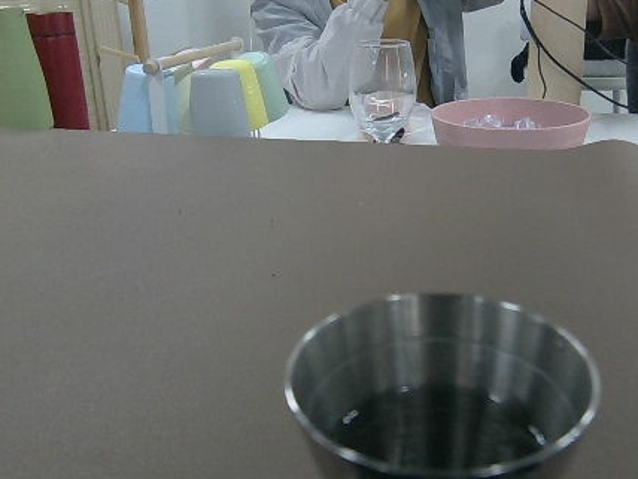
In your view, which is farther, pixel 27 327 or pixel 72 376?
pixel 27 327

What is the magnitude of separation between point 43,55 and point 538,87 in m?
0.781

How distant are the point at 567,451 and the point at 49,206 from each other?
52.3cm

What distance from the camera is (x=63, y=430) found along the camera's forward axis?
0.291 m

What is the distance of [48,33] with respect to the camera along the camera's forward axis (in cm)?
91.5

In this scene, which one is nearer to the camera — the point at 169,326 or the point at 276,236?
the point at 169,326

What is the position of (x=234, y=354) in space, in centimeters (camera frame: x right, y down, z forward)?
(-3.9, 5.4, 33.7)

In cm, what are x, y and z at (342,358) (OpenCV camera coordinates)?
(0.4, 2.1, 12.1)

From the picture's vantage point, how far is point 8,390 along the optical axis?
321 mm

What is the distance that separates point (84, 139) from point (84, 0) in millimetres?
1363

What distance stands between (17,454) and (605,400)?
0.234m

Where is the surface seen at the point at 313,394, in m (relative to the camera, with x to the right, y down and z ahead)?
(-0.001, 0.025, 0.115)

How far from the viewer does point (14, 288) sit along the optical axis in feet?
1.373

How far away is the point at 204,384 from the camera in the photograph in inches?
12.44

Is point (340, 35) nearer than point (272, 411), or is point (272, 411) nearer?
point (272, 411)

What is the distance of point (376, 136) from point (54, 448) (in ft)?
1.801

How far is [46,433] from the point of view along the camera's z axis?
11.45 inches

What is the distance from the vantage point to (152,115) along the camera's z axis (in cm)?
82.6

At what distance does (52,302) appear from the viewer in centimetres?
40.1

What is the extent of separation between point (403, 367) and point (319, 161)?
52.8 cm

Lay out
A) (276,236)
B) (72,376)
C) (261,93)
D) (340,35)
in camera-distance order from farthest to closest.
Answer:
1. (340,35)
2. (261,93)
3. (276,236)
4. (72,376)

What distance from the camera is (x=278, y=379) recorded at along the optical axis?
0.315 metres

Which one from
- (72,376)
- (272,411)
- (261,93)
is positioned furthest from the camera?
(261,93)
